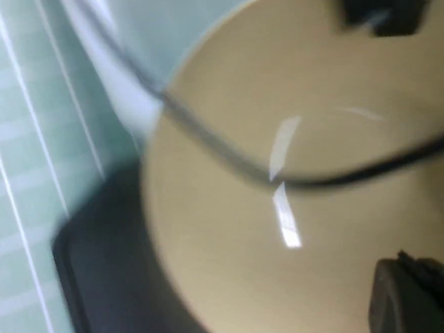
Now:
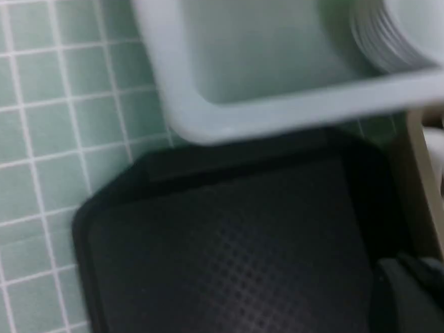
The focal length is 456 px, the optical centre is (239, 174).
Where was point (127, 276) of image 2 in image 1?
[110, 287]
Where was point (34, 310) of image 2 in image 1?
[21, 329]
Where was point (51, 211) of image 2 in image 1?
[30, 228]
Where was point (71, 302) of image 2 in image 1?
[57, 317]
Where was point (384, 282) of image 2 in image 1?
on the gripper
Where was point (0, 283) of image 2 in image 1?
out of view
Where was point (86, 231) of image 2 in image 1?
[65, 248]
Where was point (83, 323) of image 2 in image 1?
out of view
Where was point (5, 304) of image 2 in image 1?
out of view
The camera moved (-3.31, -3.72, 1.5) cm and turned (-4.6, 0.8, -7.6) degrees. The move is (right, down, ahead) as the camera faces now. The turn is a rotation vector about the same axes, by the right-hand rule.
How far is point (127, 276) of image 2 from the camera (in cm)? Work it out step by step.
Same point in image 1: (110, 287)
Lens distortion: small
With the camera's turn undone = (110, 287) rotated by (4.6, -0.8, 7.6) degrees = (94, 231)
Shift in y = 231 - 276 = -45 px
Pixels from centre = 231 - 174 = 57 px
Depth = (focal length × move down - pixels from centre × move ahead) / shift = (456 × (-3.72) - 57 × 1.5) / (-45) = (-1696.32 - 85.5) / (-45) = -1781.82 / (-45) = 39.6 cm
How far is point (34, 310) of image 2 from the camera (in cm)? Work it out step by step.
Same point in image 1: (21, 329)
Lens distortion: small
With the camera's turn undone = (21, 329) rotated by (4.6, -0.8, 7.6) degrees = (2, 260)
Shift in y = 260 - 310 = -50 px
Pixels from centre = 260 - 174 = 86 px
Depth = (focal length × move down - pixels from centre × move ahead) / shift = (456 × (-3.72) - 86 × 1.5) / (-50) = (-1696.32 - 129) / (-50) = -1825.32 / (-50) = 36.5 cm
